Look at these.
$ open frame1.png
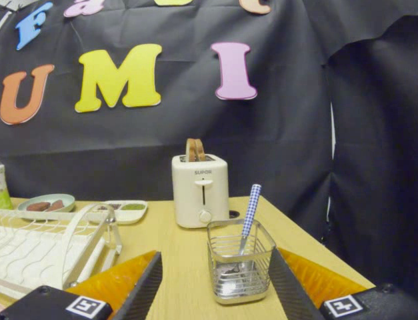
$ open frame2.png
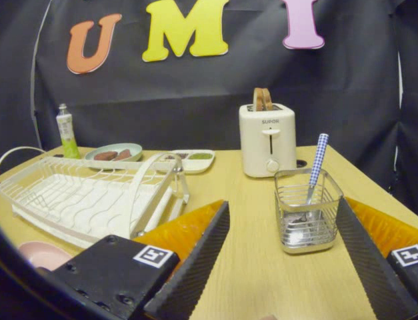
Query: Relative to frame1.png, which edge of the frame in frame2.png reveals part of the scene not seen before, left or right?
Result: Left
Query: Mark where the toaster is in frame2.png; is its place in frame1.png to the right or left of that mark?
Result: Left
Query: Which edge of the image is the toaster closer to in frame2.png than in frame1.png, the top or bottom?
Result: Top
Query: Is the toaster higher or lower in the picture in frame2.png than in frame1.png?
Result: Higher
